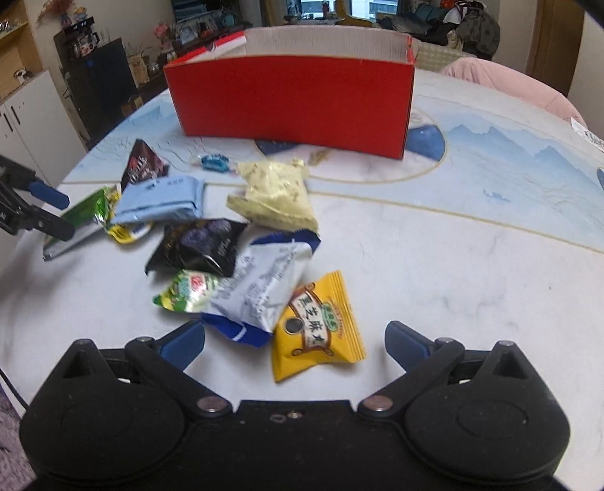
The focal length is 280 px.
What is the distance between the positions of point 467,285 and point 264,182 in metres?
0.171

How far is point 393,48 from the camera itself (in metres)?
0.322

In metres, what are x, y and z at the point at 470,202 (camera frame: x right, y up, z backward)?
(0.169, 0.054, -0.233)

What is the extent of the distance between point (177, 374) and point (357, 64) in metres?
0.254

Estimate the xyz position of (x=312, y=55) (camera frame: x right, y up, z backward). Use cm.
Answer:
(1.4, 18.0, -20.4)

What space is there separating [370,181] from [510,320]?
176mm

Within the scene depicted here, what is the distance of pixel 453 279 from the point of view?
7.38 inches

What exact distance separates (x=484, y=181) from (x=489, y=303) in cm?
15.4

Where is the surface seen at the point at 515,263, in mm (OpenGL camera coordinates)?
(189, -5, -189)

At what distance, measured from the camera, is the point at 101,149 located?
37.3cm

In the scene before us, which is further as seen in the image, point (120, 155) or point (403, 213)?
point (120, 155)

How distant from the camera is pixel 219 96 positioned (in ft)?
0.894

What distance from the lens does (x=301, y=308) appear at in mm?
160

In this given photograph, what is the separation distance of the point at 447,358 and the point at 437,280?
129mm

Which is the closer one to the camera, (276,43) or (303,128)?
(303,128)

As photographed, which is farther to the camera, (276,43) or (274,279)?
(276,43)

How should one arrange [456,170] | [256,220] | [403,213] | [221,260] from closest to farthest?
[221,260]
[256,220]
[403,213]
[456,170]

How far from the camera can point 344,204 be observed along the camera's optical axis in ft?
0.787

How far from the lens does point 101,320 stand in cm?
18.7

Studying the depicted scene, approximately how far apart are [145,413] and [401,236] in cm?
20.9

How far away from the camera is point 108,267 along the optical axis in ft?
0.716

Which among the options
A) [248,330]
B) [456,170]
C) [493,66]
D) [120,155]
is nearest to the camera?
[248,330]

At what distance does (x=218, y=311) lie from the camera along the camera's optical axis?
162 millimetres
